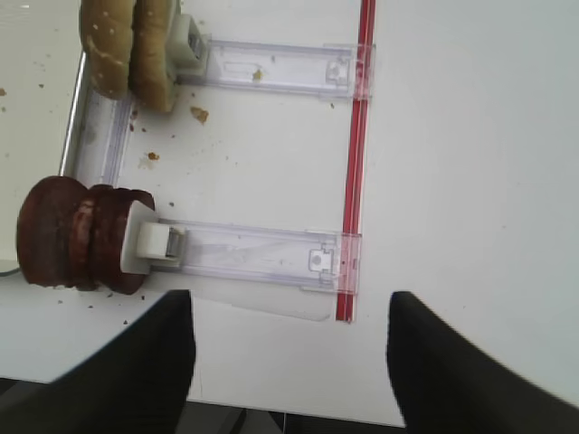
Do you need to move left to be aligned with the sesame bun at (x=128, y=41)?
Yes
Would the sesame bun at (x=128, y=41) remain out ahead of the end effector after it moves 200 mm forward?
No
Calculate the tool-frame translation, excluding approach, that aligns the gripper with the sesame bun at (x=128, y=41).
Left 81 mm, then up 68 mm
